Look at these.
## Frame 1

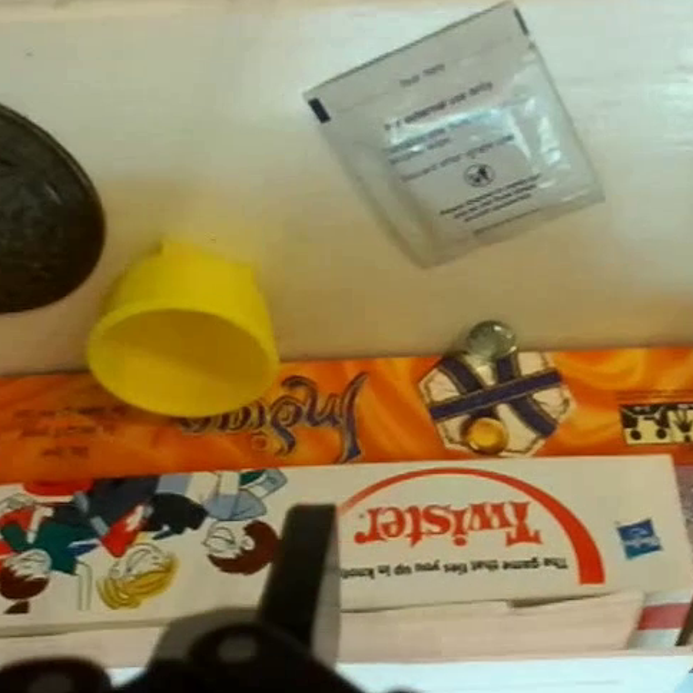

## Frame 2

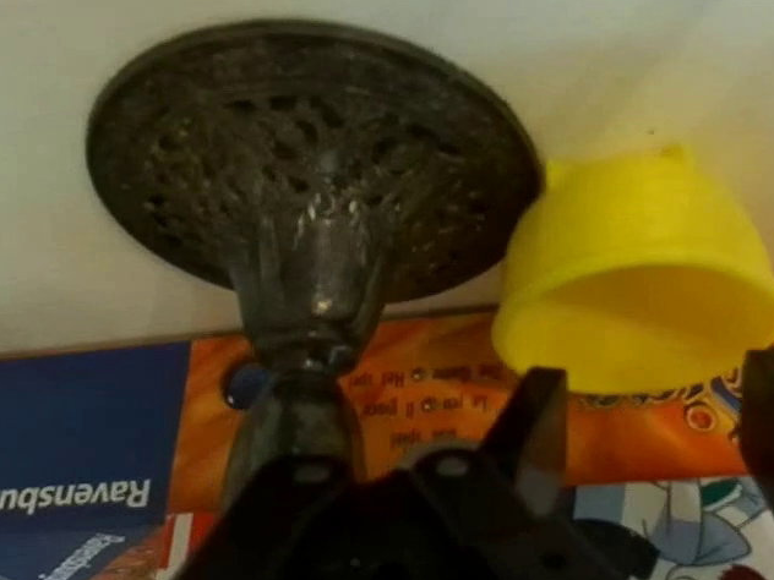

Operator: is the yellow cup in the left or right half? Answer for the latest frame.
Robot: right
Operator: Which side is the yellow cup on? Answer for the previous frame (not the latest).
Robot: left
